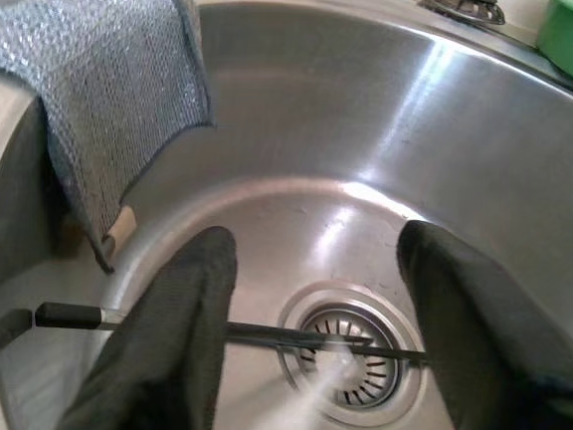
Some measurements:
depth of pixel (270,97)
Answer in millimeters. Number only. 323
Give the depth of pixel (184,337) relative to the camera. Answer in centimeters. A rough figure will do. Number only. 6
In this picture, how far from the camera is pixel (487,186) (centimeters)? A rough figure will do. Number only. 34
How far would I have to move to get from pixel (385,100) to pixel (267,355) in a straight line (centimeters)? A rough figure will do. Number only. 23
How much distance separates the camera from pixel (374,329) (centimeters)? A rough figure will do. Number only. 36
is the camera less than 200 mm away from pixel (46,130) yes
